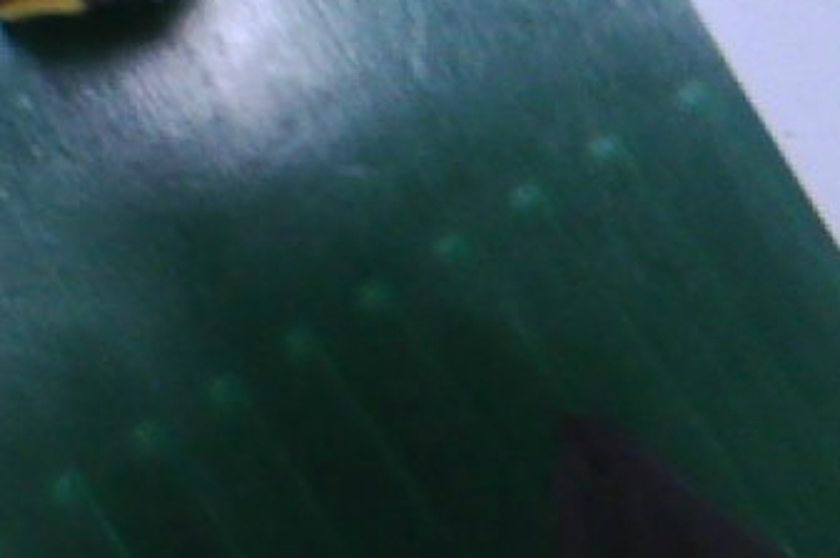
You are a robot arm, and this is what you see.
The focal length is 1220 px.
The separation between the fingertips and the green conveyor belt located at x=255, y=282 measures 3.2 inches.
